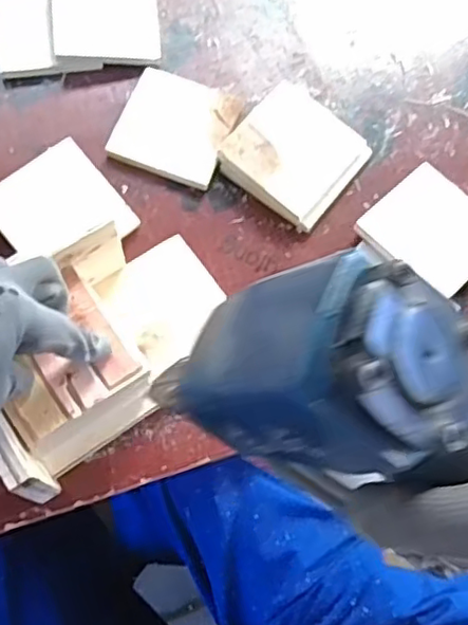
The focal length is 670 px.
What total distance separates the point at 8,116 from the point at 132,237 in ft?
0.511

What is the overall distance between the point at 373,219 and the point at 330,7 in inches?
8.93

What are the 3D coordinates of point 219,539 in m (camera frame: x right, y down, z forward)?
(-0.012, 0.169, 0.503)

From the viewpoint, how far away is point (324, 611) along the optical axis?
19.26 inches

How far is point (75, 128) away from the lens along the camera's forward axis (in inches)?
22.01

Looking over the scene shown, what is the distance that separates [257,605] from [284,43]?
1.546 feet

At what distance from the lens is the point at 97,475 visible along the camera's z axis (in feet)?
1.543

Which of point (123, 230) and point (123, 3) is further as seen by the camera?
point (123, 3)

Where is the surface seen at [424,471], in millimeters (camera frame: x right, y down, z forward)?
(71, 59, 255)

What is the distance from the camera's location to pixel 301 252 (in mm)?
538

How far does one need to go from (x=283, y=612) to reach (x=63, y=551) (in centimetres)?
22.1

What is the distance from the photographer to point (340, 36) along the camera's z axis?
609 mm

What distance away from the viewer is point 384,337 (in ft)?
0.659

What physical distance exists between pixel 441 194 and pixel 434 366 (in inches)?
14.60

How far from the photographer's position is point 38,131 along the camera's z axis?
0.557 m

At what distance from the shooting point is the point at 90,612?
58.9 cm

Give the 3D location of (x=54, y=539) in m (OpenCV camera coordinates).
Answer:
(-0.165, 0.207, 0.606)

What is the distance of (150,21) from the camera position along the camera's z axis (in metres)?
0.586

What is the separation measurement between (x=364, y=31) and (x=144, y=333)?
353 millimetres

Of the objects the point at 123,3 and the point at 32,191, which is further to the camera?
the point at 123,3
